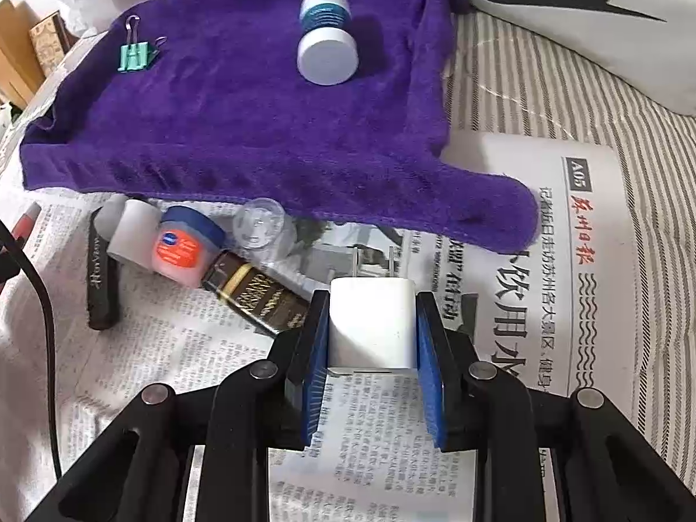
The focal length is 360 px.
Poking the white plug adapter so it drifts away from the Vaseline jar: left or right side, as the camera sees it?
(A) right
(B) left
B
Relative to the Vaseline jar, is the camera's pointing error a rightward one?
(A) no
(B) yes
B
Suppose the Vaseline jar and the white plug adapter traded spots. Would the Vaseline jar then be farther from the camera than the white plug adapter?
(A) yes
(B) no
B
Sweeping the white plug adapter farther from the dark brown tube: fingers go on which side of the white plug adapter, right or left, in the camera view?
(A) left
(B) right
A
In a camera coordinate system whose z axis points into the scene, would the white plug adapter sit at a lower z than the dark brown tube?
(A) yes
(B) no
A
